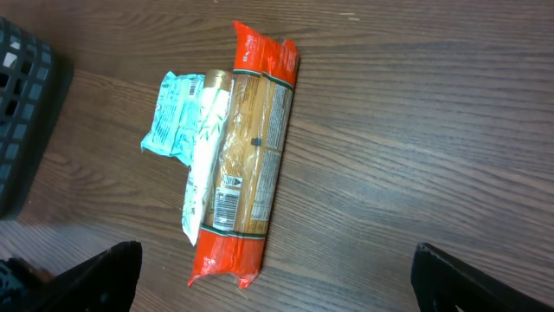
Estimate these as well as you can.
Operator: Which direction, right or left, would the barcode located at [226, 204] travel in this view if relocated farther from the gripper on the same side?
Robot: left
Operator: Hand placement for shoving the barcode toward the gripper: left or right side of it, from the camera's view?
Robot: left
